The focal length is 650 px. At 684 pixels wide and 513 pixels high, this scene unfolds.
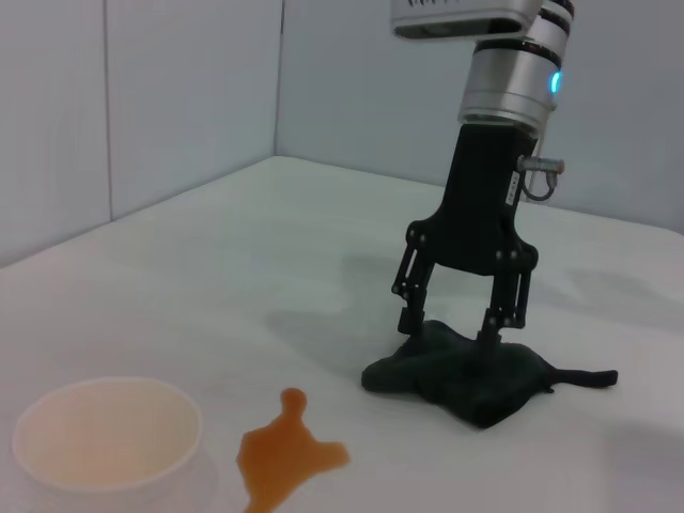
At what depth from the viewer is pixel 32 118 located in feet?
1.83

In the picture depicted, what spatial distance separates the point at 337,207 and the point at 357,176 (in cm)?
15.9

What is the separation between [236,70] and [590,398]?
1.945 feet

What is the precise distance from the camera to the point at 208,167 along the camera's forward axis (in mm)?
833

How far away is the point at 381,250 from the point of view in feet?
2.28

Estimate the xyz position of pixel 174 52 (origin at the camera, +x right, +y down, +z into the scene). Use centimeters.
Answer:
(-17.4, -22.5, 71.4)

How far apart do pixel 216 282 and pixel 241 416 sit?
7.56 inches

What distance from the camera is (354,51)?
36.11 inches

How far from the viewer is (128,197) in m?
0.70

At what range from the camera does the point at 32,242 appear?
0.59m

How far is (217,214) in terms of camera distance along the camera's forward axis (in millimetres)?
735

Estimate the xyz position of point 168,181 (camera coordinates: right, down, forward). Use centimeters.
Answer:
(-19.3, -9.1, 75.8)

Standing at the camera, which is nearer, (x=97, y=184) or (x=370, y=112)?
(x=97, y=184)

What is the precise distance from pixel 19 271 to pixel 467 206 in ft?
1.24

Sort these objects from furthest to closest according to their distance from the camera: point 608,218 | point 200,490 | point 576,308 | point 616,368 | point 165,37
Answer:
point 608,218, point 165,37, point 576,308, point 616,368, point 200,490

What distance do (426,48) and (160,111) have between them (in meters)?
0.38

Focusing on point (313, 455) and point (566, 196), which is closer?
point (313, 455)

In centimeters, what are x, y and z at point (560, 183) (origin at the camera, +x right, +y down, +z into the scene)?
(30.9, -10.4, 89.7)

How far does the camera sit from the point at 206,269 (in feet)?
1.96

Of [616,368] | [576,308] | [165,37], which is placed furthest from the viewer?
[165,37]

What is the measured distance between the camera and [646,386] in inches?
19.64

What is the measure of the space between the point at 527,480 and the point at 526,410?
0.07 m

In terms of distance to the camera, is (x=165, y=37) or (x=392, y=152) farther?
(x=392, y=152)
